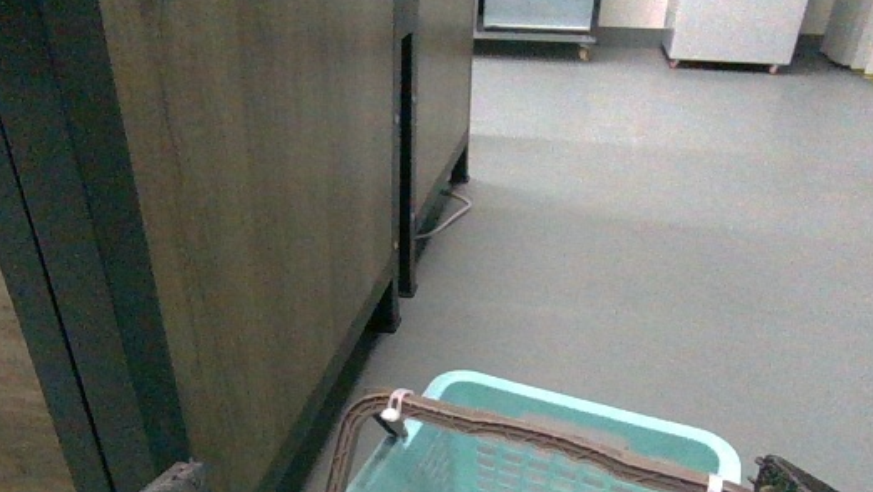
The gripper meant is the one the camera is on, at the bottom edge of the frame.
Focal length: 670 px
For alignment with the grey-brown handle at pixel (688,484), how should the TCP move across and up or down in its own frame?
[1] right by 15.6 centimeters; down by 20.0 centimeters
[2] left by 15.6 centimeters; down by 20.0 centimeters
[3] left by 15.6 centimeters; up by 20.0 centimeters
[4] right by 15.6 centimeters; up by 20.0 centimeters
[1] right by 15.6 centimeters; down by 20.0 centimeters
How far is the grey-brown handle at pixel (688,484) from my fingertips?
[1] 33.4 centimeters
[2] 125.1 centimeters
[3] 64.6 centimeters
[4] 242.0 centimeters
[1] 33.4 centimeters
